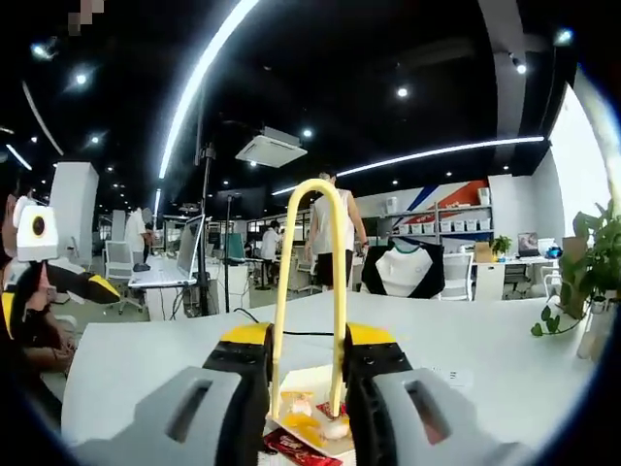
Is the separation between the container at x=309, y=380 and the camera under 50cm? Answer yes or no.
yes
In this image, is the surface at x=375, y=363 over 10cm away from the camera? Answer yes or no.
no
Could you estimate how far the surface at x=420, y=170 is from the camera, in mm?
The surface at x=420, y=170 sits about 4304mm away.
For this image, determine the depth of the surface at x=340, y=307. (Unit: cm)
Its depth is about 8.9cm.
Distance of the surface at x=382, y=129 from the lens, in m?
That's 2.982m.
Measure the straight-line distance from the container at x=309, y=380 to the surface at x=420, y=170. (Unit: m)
About 5.184m.
